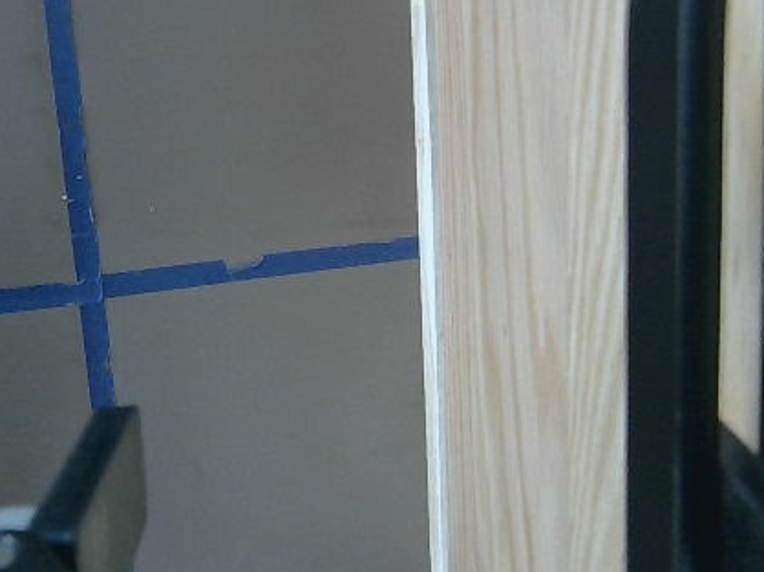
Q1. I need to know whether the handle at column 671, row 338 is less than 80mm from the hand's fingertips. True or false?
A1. True.

